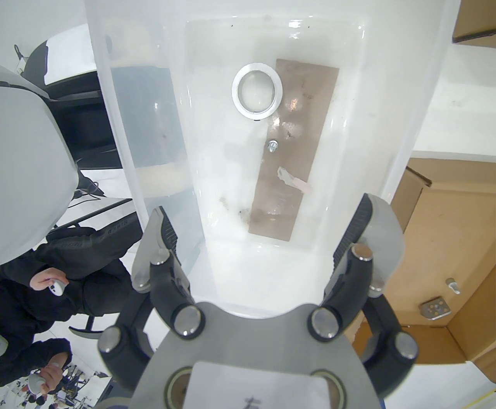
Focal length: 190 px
| the bracket grasp width | 2.9 centimeters. |
| the bracket actual length | 4.2 centimeters. |
| lens-to-bolt distance | 21.3 centimeters. |
